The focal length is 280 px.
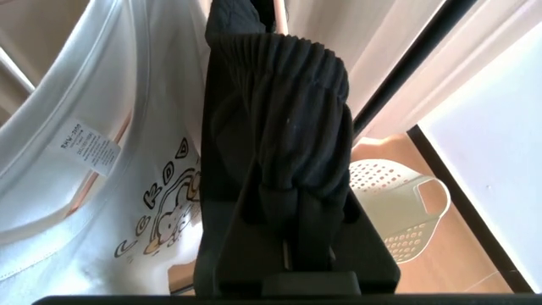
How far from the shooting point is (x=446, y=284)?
1.260 metres

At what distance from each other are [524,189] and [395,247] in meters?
0.594

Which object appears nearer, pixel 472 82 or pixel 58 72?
pixel 58 72

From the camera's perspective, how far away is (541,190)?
107.8 centimetres

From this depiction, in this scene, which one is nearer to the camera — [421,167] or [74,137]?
[74,137]

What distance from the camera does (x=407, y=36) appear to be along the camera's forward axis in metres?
0.686

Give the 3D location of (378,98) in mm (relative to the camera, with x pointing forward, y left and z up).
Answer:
(336, -134, 67)

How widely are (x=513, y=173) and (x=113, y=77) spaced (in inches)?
59.00

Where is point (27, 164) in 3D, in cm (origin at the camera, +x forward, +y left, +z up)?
(15.1, 13.4, -0.6)

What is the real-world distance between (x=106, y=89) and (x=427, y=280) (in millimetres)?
1501

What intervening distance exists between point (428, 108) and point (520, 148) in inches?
15.69

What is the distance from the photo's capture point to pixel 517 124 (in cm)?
109.5

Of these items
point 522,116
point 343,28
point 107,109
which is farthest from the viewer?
point 522,116

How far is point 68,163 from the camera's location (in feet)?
0.579

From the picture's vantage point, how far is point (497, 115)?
3.781 ft

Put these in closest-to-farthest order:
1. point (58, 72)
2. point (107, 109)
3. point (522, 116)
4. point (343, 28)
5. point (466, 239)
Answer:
point (58, 72) < point (107, 109) < point (343, 28) < point (522, 116) < point (466, 239)

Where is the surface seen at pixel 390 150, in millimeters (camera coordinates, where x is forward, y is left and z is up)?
(1559, -689, 17)

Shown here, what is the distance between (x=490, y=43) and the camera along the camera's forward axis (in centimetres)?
94.9

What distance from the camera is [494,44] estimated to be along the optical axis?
97.0 centimetres

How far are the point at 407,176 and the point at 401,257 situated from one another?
12.71 inches

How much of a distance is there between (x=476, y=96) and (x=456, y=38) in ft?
1.780

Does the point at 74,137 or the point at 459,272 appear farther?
the point at 459,272

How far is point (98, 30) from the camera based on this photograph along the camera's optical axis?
156 mm
